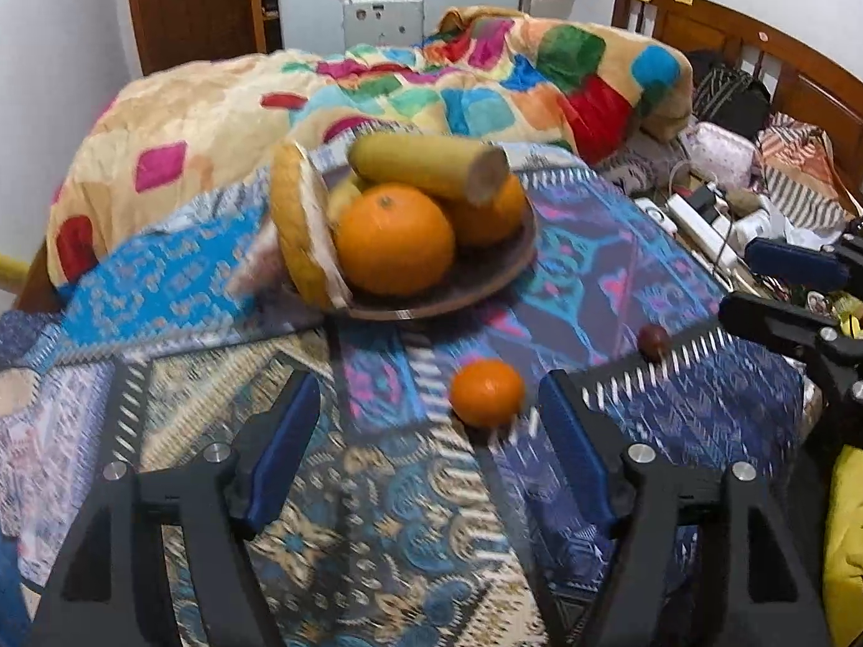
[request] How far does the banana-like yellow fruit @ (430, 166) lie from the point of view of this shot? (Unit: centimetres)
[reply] 20
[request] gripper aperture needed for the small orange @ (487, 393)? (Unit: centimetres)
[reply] 3
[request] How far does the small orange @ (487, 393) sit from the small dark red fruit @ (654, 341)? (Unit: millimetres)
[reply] 111
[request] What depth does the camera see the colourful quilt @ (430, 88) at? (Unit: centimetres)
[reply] 59
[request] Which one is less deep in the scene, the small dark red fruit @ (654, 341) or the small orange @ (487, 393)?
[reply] small orange
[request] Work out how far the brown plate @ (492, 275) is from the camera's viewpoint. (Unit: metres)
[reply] 0.22
